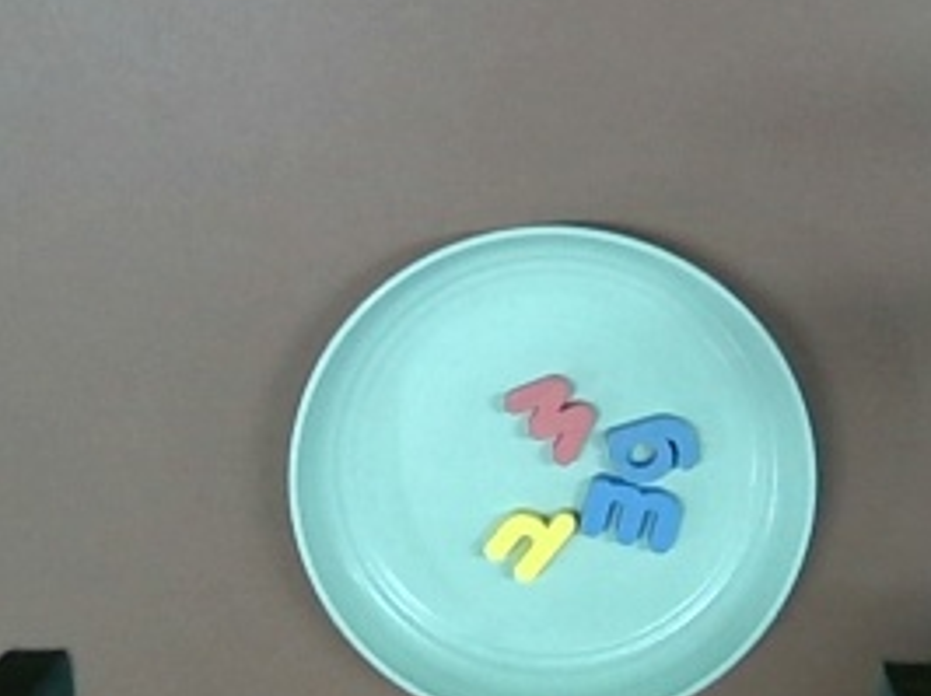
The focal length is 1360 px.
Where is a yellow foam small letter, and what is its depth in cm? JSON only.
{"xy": [547, 533], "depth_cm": 53.3}
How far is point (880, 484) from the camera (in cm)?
54.2
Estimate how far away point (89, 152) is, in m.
0.521
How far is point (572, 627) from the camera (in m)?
0.542
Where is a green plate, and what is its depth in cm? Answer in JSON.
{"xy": [407, 456], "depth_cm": 53.4}
